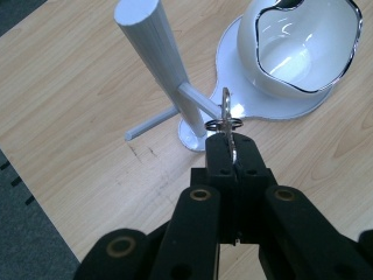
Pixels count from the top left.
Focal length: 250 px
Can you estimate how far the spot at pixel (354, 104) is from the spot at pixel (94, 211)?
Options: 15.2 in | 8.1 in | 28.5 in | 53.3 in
15.2 in
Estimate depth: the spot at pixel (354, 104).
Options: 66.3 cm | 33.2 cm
33.2 cm
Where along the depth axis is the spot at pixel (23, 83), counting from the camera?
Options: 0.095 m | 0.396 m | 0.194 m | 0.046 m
0.396 m
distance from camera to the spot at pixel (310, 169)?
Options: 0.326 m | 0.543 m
0.326 m
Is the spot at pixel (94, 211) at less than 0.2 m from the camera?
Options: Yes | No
No
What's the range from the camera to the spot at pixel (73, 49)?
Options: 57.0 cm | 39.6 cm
39.6 cm
